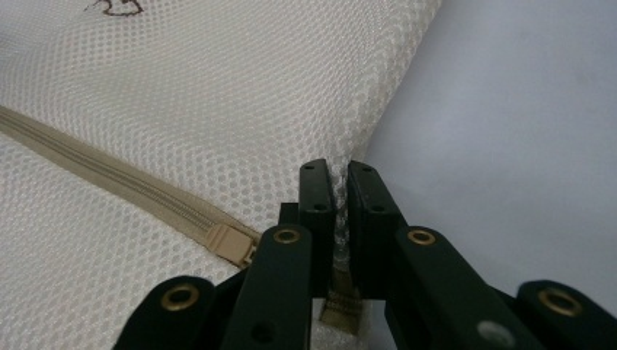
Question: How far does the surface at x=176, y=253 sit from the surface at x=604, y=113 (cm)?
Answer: 17.6 centimeters

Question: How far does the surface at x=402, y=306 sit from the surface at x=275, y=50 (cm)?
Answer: 15.3 centimeters

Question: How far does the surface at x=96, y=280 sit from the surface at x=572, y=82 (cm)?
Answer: 21.2 centimeters

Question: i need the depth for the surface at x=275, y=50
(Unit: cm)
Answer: 17.8 centimeters

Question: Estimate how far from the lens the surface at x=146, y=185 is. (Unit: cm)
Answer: 14.9 centimeters

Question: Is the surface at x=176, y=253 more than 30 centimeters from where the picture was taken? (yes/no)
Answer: no

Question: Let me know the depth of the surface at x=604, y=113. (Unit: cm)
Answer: 12.2 centimeters

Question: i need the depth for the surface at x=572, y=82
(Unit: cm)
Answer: 13.1 centimeters

